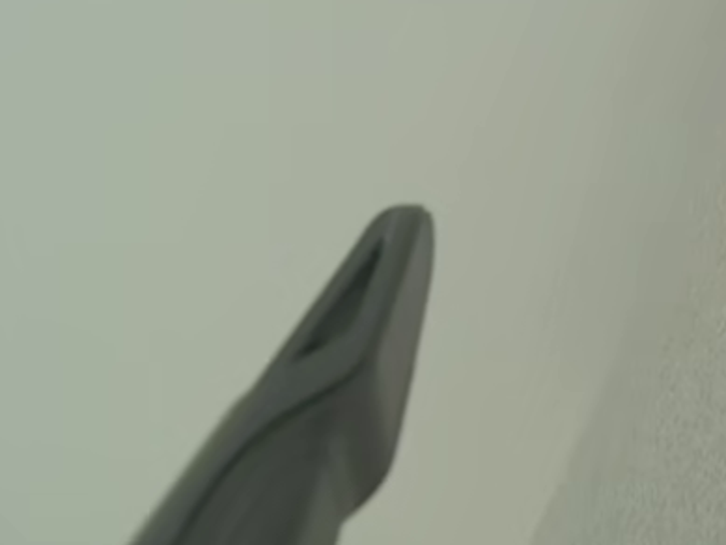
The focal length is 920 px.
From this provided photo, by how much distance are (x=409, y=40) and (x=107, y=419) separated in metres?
0.56

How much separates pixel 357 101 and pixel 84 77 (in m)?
0.21

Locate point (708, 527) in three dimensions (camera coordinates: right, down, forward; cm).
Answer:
(11.6, 8.9, 30.4)

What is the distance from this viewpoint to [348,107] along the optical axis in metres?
0.78

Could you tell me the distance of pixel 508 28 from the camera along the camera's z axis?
71.0 centimetres

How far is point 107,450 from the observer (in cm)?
111.7

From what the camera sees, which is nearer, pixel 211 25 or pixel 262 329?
pixel 211 25

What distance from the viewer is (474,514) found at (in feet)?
3.73

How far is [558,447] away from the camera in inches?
40.57

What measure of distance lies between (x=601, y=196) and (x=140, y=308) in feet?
1.49

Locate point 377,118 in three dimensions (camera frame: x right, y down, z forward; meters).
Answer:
(0.012, -0.129, 0.784)

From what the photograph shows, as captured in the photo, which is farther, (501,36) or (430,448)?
(430,448)

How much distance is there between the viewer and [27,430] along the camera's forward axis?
3.635ft

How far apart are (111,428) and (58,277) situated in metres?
0.21

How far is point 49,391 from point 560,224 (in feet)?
1.83

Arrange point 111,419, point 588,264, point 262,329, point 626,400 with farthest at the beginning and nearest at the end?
point 111,419 → point 262,329 → point 588,264 → point 626,400

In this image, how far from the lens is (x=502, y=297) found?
0.90 metres

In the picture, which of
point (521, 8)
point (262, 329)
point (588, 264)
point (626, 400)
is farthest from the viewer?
point (262, 329)

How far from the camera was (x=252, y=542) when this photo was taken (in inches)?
2.83

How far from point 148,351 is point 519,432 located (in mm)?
388

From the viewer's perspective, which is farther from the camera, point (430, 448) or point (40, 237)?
point (430, 448)

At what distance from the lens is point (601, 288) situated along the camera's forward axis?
868mm

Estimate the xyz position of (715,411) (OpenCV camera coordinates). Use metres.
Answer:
(0.124, 0.051, 0.317)
